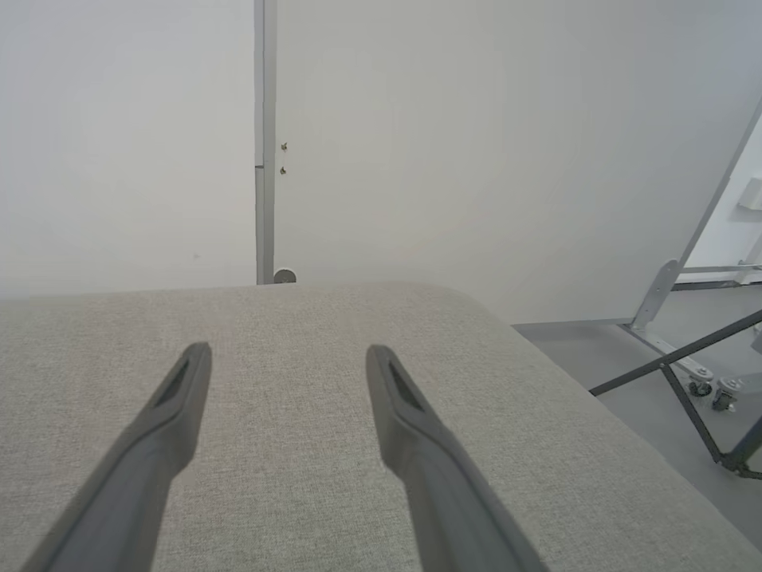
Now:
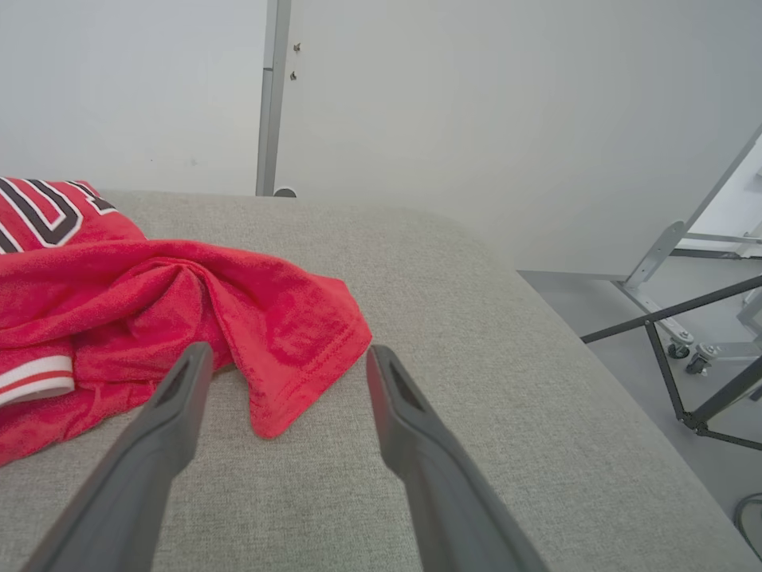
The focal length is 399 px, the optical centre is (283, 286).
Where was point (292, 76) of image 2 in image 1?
[282, 171]
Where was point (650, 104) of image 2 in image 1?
[618, 157]
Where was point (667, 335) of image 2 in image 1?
[685, 374]
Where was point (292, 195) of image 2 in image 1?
[292, 277]
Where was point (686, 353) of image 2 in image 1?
[708, 389]
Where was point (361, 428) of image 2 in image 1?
[389, 530]
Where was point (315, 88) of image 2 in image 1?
[303, 177]
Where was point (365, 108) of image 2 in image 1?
[351, 190]
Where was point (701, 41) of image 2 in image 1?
[654, 97]
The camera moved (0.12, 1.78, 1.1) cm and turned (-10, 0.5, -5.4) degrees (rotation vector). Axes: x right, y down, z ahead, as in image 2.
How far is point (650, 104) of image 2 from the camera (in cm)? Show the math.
Match in image 1: (618, 157)
Lens distortion: too large to triangulate
Estimated depth ≈ 70.8 cm
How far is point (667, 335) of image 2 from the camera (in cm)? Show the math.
Match in image 1: (685, 374)
Lens distortion: too large to triangulate
Estimated depth ≈ 92.9 cm
